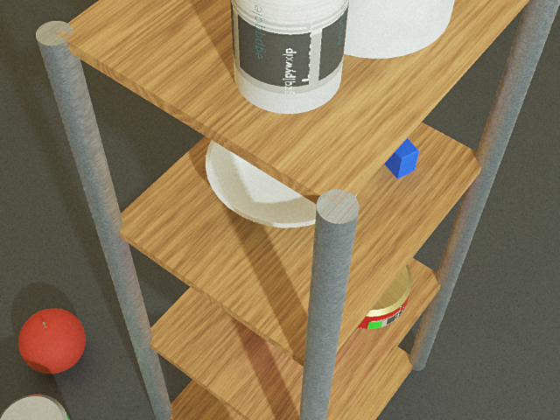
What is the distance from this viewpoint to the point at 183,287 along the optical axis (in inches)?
41.02

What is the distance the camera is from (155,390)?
2.810ft

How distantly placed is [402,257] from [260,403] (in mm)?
225

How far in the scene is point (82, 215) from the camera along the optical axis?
1106 millimetres

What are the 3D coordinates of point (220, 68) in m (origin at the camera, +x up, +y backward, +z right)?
(0.078, -0.446, -0.033)

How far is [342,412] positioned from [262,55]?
0.432 metres

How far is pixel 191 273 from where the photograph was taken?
0.594 m

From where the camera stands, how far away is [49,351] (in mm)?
920

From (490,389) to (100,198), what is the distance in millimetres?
590

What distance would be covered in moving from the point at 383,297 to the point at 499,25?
35.4 centimetres

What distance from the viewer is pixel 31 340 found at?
36.36 inches

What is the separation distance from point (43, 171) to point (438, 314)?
608mm

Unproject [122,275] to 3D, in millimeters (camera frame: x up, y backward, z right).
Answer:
(-54, -661, -130)

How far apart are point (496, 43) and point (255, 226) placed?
83.8 centimetres

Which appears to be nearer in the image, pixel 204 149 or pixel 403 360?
pixel 204 149

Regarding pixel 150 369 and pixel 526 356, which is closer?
pixel 150 369

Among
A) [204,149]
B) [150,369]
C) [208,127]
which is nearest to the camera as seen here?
[208,127]

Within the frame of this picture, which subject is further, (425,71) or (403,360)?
(403,360)

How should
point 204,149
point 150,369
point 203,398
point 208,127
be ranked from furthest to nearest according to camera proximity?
point 203,398, point 150,369, point 204,149, point 208,127

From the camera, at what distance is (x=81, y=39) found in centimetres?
45.8

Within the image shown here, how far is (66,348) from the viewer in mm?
927

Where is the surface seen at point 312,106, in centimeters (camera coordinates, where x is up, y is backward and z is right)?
(5.5, -42.7, 1.7)

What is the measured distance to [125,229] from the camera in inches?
24.26
